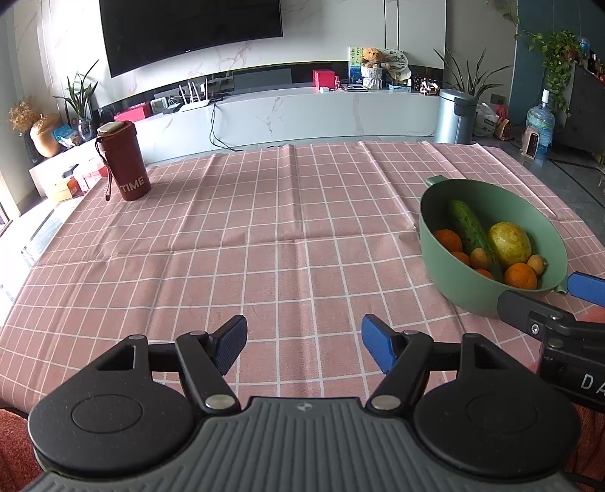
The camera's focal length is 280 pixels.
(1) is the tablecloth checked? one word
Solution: Yes
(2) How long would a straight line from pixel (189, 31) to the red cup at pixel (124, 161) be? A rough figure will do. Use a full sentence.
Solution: The Euclidean distance from pixel (189, 31) to the red cup at pixel (124, 161) measures 1.5 meters.
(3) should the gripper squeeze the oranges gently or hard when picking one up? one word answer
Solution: Gently
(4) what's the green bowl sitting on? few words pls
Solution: the pink tablecloth
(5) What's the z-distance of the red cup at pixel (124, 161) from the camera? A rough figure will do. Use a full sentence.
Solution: Seen from the camera, the red cup at pixel (124, 161) lies at a depth of 0.5 meters.
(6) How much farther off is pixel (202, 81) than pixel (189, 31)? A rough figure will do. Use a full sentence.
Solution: The depth gap between pixel (189, 31) and the farther pixel (202, 81) is 0.3 meters.
